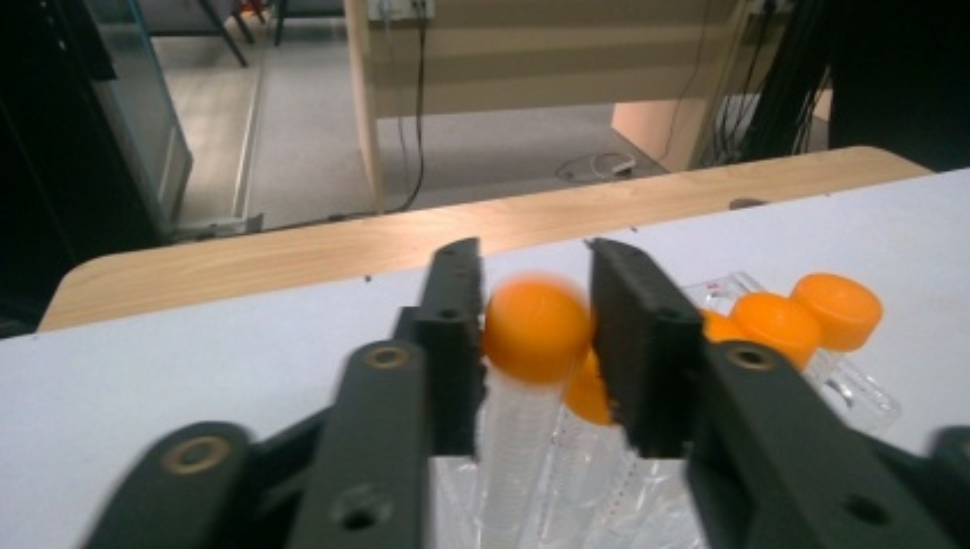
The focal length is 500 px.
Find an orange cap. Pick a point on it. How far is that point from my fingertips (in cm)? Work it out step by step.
Where the fingertips would meet: at (528, 283), depth ~ 11.2 cm
Orange cap: at (843, 305), depth ~ 13.0 cm
Forward = object depth - fingertip depth = 13.0 - 11.2 = 1.8 cm
Right of the fingertips ~ 8.5 cm
Down from the fingertips ~ 0.6 cm
Distance = sqrt(forward**2 + right**2 + down**2) = sqrt(1.8**2 + 8.5**2 + 0.6**2) = 8.7 cm
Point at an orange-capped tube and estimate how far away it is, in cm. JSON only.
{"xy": [776, 323], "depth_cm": 12.3}
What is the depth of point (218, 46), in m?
3.164
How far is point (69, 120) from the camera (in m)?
1.001
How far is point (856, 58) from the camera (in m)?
1.197
